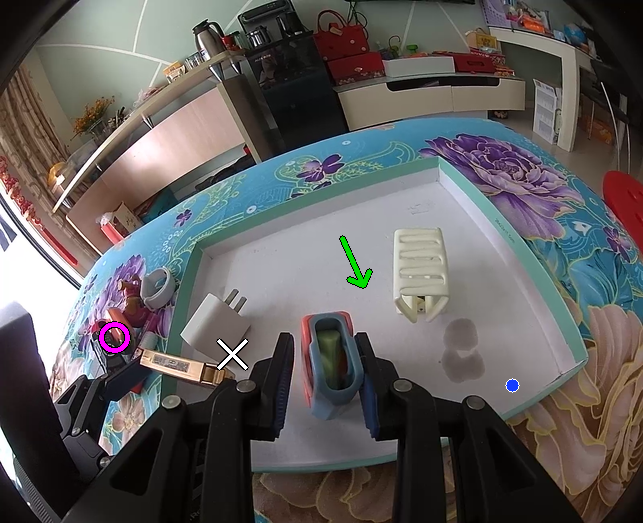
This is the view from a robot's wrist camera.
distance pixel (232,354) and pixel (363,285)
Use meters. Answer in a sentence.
It comes to 0.120 m.
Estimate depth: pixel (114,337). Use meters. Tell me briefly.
Approximately 0.212 m.
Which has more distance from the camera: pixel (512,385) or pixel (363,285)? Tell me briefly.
Pixel (363,285).
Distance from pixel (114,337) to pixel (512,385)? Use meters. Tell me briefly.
Best guess: 0.381 m.
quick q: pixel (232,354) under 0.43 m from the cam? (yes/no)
Yes.
